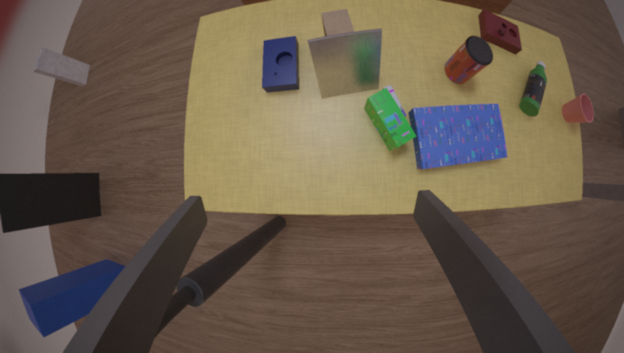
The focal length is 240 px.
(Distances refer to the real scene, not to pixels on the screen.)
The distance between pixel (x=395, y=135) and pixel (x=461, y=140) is 16.0 centimetres.
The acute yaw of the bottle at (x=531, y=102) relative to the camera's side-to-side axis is 56°.
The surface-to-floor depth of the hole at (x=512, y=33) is 1.0 centimetres.
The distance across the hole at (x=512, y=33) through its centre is 2.8 centimetres.
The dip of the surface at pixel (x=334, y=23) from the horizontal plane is 0°.
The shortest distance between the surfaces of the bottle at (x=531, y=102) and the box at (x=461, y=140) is 9.4 centimetres.
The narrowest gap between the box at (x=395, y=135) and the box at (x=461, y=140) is 1.7 centimetres.
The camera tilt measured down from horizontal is 83°.
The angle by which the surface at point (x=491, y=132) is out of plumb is 90°.
